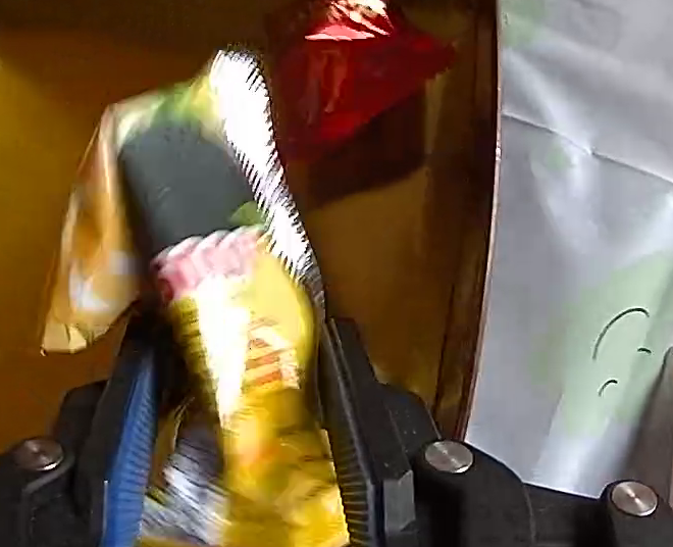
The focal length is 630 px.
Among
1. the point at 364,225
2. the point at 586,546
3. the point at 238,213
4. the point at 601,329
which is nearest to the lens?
the point at 586,546

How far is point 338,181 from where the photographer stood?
0.189 meters

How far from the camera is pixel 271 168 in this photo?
0.354 feet

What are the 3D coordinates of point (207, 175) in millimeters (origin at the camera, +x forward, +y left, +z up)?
(98, 21, 16)

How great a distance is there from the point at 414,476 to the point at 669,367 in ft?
0.386

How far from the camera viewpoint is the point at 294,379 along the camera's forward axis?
0.101 metres

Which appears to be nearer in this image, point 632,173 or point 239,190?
point 239,190

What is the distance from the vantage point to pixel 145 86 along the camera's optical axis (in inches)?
8.18

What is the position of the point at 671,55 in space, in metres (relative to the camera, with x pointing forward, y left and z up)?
(0.182, -0.116, 0.067)

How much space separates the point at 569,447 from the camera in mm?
157

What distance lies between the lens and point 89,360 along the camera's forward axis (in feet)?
0.601

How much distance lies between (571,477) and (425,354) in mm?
54

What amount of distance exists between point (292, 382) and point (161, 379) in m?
0.022

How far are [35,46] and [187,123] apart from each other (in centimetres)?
17.0

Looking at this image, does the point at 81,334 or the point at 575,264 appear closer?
the point at 81,334

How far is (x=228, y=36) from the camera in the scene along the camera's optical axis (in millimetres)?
209

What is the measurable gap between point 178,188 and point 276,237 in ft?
0.059

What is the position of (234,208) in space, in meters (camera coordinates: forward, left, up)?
(0.098, 0.016, 0.010)

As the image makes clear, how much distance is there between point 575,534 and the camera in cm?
7.8

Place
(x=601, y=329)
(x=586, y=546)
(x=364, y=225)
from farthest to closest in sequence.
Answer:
(x=364, y=225) > (x=601, y=329) > (x=586, y=546)

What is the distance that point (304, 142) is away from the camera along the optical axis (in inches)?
6.41

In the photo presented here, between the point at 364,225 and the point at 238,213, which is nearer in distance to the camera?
the point at 238,213

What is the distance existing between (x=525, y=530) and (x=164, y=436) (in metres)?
0.061
